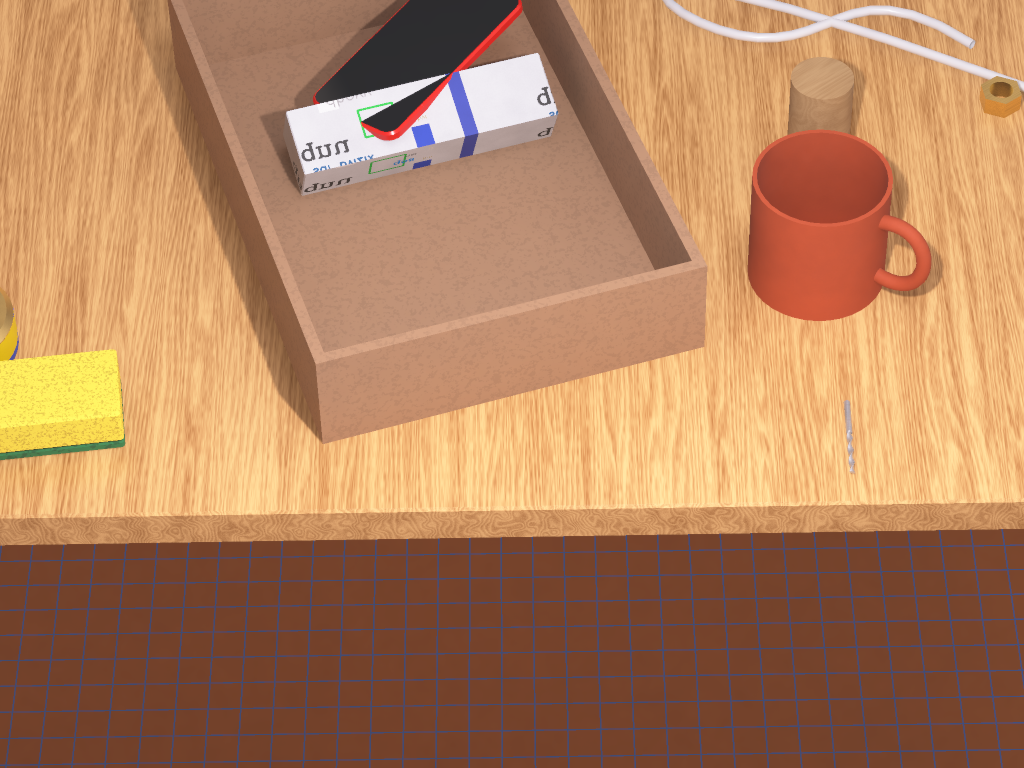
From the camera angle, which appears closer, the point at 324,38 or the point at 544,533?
the point at 544,533

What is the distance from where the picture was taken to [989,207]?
2.235 m

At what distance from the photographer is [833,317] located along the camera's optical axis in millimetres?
2165

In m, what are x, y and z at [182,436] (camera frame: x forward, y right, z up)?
(2.107, -0.211, -0.034)

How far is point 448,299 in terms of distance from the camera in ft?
7.156

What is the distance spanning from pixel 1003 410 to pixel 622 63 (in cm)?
41.2

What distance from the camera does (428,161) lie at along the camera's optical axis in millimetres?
2261

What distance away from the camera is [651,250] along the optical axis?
7.192ft

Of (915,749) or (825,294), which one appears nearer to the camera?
(825,294)

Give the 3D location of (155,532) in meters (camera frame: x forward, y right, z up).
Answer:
(2.076, -0.225, -0.094)

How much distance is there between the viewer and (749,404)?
6.944 ft

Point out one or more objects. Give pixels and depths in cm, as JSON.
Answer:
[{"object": "mug", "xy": [827, 253], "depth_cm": 212.0}]

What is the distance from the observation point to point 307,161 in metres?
2.217

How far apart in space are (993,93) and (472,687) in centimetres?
97.6

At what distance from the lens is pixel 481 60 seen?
7.682 feet

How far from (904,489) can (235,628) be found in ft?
3.874

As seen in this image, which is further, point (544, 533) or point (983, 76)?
point (983, 76)

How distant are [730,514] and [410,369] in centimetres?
22.1
